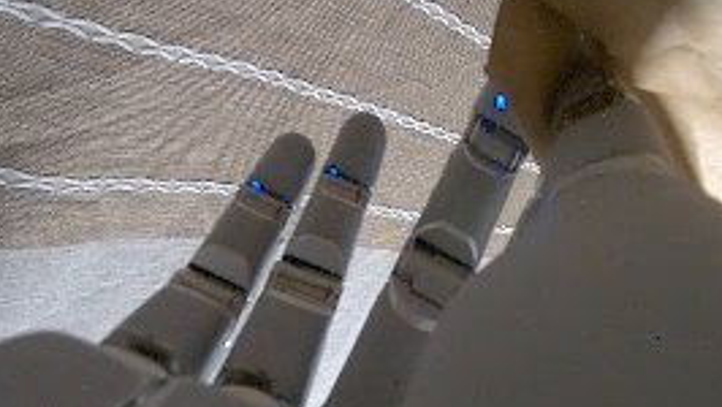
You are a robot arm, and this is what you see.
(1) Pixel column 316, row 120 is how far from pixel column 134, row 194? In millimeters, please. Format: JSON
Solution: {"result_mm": 165}
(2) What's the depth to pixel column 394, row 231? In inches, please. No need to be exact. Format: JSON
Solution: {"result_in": 28}
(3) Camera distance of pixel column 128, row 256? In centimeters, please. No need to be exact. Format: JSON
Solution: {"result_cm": 53}
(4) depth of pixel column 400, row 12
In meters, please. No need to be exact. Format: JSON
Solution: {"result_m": 0.56}
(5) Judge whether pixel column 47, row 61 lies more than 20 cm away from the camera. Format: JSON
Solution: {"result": true}
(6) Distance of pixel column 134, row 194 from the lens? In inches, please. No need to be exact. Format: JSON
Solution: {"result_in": 20}
